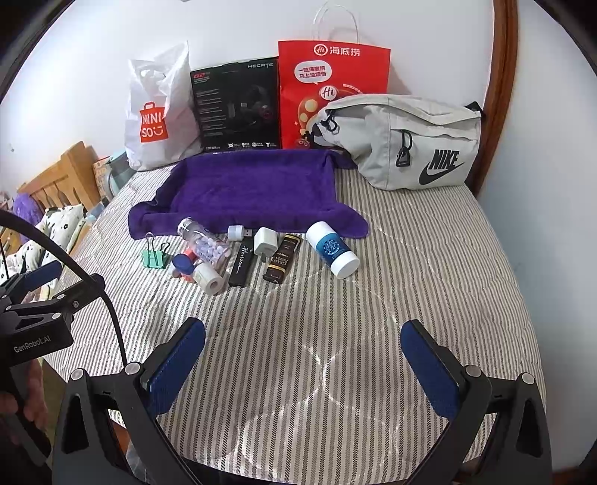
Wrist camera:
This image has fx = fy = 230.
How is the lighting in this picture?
Bright and fairly even.
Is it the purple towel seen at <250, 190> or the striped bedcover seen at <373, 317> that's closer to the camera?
the striped bedcover
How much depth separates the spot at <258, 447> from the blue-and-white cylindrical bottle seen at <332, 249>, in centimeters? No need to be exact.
12 cm
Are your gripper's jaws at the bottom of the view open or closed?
The jaws are wide open with nothing between them.
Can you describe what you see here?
Open gripper jaws face a striped bed where a purple towel and a cluster of small bottles and tubes lie in front of several bags and a black box.
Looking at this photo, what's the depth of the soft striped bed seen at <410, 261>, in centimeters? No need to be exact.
30 cm
